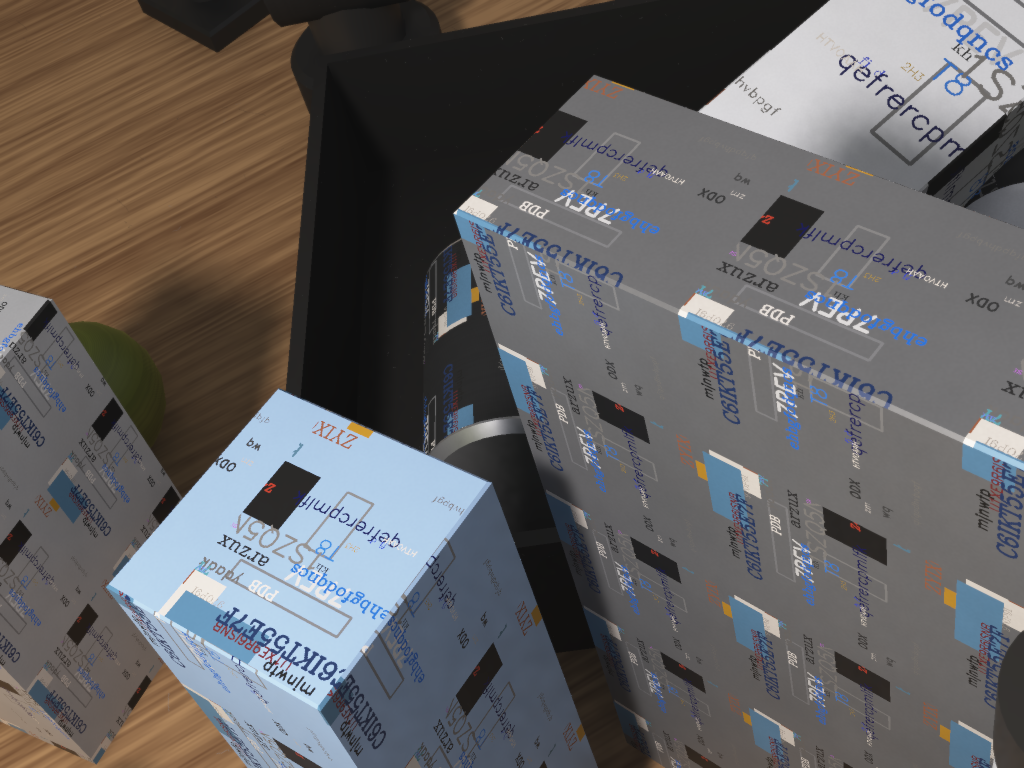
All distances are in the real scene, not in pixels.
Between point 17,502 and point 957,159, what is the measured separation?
348 mm

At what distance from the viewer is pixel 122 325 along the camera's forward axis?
0.741 meters

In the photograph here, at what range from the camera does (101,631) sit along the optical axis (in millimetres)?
567

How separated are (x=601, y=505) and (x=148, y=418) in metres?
0.309

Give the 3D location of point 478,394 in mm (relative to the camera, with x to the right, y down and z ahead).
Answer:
(-13, 4, 563)

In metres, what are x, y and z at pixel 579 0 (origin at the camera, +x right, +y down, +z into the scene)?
(0.038, -0.215, 0.832)

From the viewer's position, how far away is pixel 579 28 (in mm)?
706

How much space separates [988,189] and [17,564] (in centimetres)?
38.6

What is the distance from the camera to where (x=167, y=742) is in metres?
0.584

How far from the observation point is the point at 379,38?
2.521ft

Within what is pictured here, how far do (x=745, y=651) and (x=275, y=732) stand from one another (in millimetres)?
129

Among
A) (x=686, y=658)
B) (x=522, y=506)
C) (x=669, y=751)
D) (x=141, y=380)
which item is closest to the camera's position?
(x=686, y=658)

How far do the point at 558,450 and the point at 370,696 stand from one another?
0.085 metres

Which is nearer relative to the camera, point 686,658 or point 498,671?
point 498,671

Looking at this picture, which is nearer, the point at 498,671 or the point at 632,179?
the point at 632,179

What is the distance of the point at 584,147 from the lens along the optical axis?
341mm

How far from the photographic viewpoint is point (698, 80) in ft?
2.400

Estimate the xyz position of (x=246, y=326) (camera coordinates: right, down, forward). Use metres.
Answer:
(-0.129, -0.028, 0.722)

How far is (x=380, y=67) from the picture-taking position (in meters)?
0.720

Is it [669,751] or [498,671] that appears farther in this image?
[669,751]

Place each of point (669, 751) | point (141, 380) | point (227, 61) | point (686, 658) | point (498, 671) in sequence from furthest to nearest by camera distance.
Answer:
point (227, 61)
point (141, 380)
point (669, 751)
point (686, 658)
point (498, 671)

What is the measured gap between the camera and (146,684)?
600 mm

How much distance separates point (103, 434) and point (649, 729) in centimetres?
22.3
